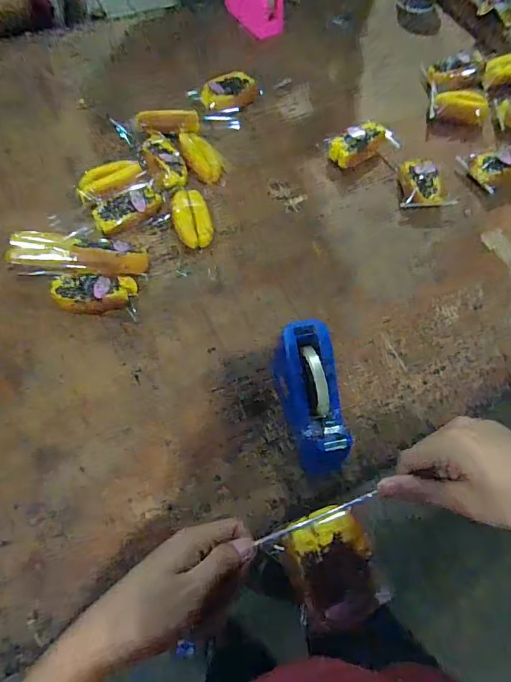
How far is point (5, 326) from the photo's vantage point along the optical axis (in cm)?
71.1

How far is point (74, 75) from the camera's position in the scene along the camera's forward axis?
0.97 m

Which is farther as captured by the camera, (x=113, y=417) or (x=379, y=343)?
(x=379, y=343)

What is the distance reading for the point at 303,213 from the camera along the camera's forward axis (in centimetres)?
81.8

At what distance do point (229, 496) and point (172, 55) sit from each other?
1005mm

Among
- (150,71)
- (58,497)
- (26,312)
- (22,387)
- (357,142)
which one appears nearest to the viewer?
(58,497)

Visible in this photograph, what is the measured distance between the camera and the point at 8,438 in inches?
24.50

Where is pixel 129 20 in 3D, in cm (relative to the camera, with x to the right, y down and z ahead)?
(-30.7, -77.9, 104.8)

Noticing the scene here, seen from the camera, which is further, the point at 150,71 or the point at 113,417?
the point at 150,71

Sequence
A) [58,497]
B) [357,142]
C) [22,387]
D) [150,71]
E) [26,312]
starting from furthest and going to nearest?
[150,71] > [357,142] > [26,312] > [22,387] > [58,497]

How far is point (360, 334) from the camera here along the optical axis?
726mm

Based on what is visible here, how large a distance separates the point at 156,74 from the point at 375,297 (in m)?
0.75

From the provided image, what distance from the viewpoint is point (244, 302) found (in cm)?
74.5

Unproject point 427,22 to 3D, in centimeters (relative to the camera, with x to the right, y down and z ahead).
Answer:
(44.2, -82.0, 110.9)

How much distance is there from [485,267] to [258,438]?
0.52 meters

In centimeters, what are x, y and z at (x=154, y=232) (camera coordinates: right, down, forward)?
(-18.2, -19.6, 77.8)

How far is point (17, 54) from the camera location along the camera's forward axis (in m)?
0.96

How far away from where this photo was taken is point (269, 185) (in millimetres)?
861

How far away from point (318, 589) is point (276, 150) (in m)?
0.81

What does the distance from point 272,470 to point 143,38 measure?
1.04 meters

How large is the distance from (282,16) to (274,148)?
38.3 cm

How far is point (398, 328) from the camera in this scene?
73.1 cm

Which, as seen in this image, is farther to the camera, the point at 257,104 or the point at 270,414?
the point at 257,104
